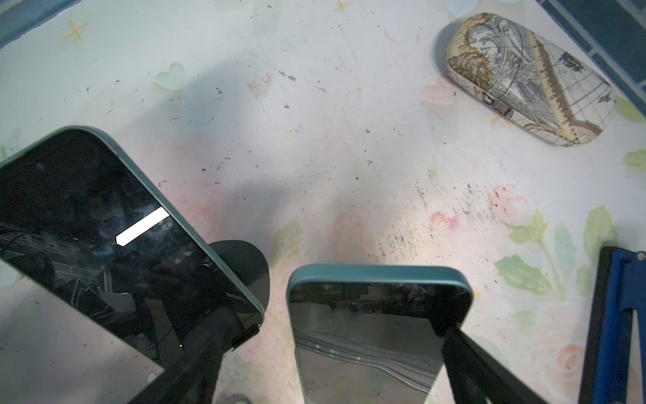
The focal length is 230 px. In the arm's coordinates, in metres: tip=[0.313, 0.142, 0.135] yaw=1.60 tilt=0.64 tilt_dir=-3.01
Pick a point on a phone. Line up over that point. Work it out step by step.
Phone: at (95, 234)
Spot straight below the gripper: (327, 336)
Gap right in the image ≈ -0.118 m
Gap up in the image ≈ 0.043 m
Image right, in the arm's axes = (cos(yaw), sin(yaw)) = (cos(1.60), sin(1.60)) = (-0.029, 1.000)
Image up, in the arm's axes = (-sin(yaw), cos(yaw)) = (-1.000, -0.029)
Move = gap right × image right + gap up × image up = -0.118 × (-0.029, 1.000) + 0.043 × (-1.000, -0.029) = (-0.040, -0.119) m
Goal = tip + move = (0.313, 0.142) + (-0.040, -0.119) = (0.273, 0.023) m
Length of the move = √((-0.040)² + (-0.119)²) = 0.126 m
Lined up already (within 0.02 m)? 0.126 ≥ 0.02, so no
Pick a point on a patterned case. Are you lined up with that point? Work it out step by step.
Patterned case: at (519, 73)
Spot straight below the gripper: (327, 336)
Gap right in the image ≈ 0.171 m
Gap up in the image ≈ 0.185 m
Image right, in the arm's axes = (cos(yaw), sin(yaw)) = (cos(1.60), sin(1.60)) = (-0.029, 1.000)
Image up, in the arm's axes = (-sin(yaw), cos(yaw)) = (-1.000, -0.029)
Move = gap right × image right + gap up × image up = 0.171 × (-0.029, 1.000) + 0.185 × (-1.000, -0.029) = (-0.190, 0.166) m
Goal = tip + move = (0.313, 0.142) + (-0.190, 0.166) = (0.123, 0.308) m
Length of the move = √((-0.190)² + 0.166²) = 0.252 m
Lined up (within 0.02 m)? 0.252 ≥ 0.02, so no
